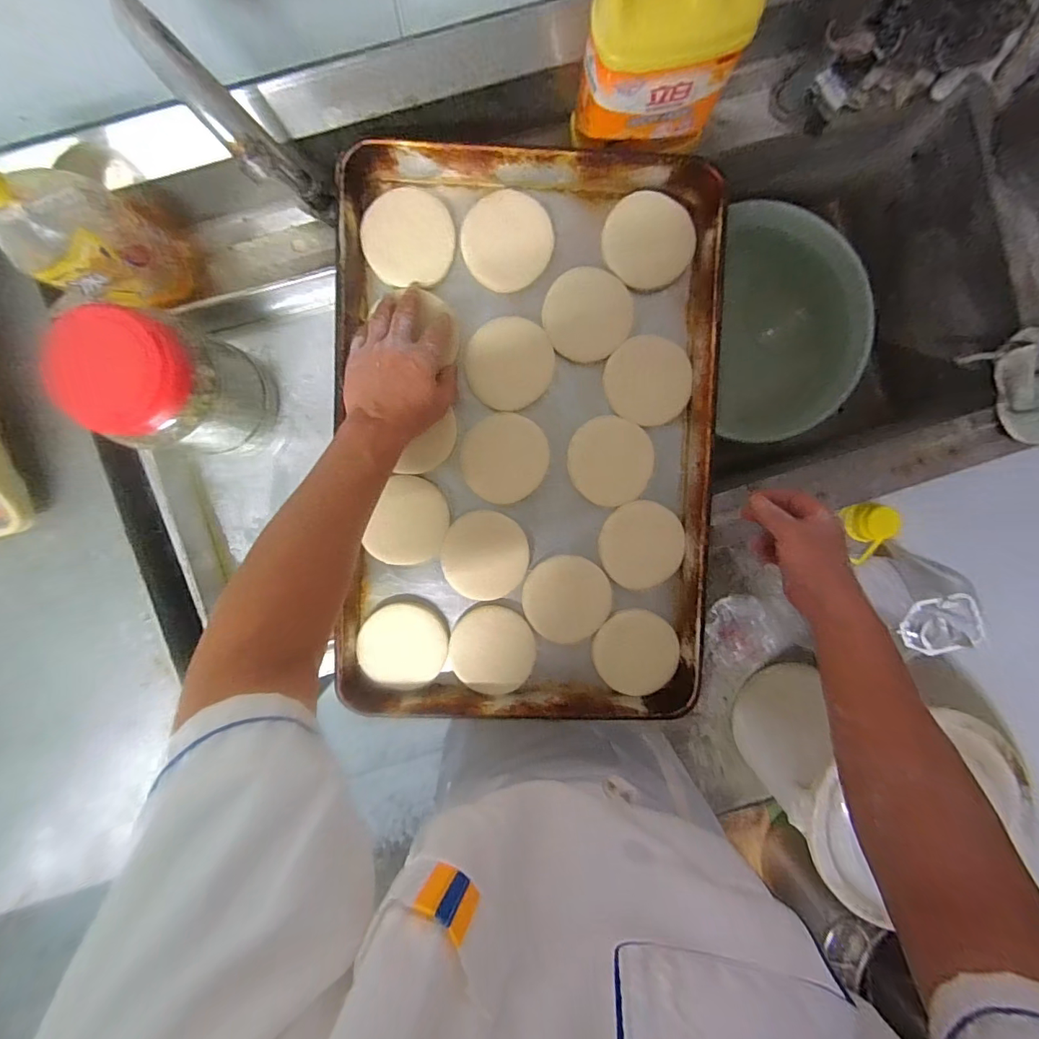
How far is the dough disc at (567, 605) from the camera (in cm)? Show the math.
Opposite edges: (521, 600), (612, 600)
True size ≈ 10.7 cm
Size in pixels = 612 - 521 = 91 px
Focal length ≈ 480 px
Depth = focal length · true size / size in pixels = 480 · 10.7 / 91 = 56.4 cm
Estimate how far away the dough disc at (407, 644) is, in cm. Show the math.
Opposite edges: (356, 644), (448, 644)
True size ≈ 10.7 cm
Size in pixels = 448 - 356 = 92 px
Depth = focal length · true size / size in pixels = 480 · 10.7 / 92 = 55.8 cm
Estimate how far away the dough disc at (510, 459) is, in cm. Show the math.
Opposite edges: (504, 413), (504, 506)
True size ≈ 10.6 cm
Size in pixels = 506 - 413 = 93 px
Depth = focal length · true size / size in pixels = 480 · 10.6 / 93 = 54.7 cm
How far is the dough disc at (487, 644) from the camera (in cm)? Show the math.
Opposite edges: (493, 603), (493, 696)
True size ≈ 10.7 cm
Size in pixels = 696 - 603 = 93 px
Depth = focal length · true size / size in pixels = 480 · 10.7 / 93 = 55.2 cm
